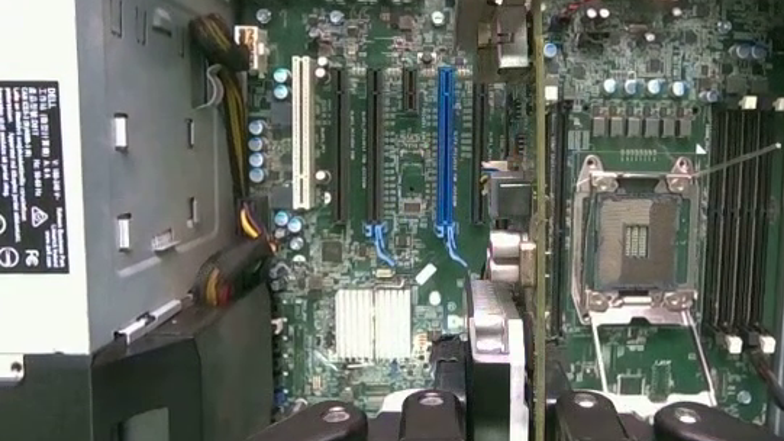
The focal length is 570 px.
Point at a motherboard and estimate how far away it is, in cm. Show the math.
Location: (378, 131)
Edges: (252, 181), (778, 193)
Size in pixels = √((778 - 252)² + (193 - 181)²) = 526 px
Actual size ≈ 31.3 cm
Distance = focal length × actual size / size in pixels = 570 × 31.3 / 526 = 33.9 cm
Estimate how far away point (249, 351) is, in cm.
28.5
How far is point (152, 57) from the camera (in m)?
0.237
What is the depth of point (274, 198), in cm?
33.1
